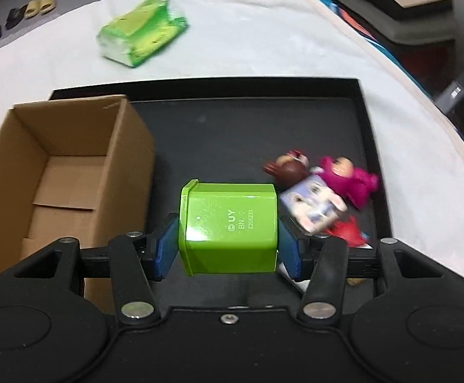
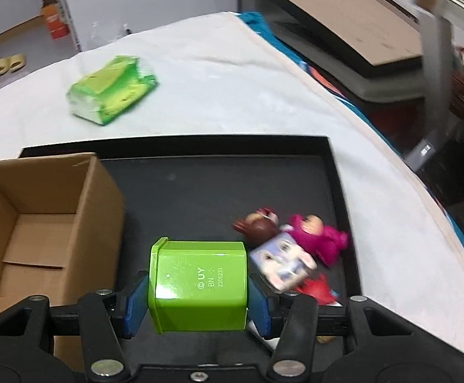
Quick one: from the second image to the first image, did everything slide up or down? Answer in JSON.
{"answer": "up"}
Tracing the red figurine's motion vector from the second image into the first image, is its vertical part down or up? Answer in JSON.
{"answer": "up"}
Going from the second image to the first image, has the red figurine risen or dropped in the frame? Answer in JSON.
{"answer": "risen"}
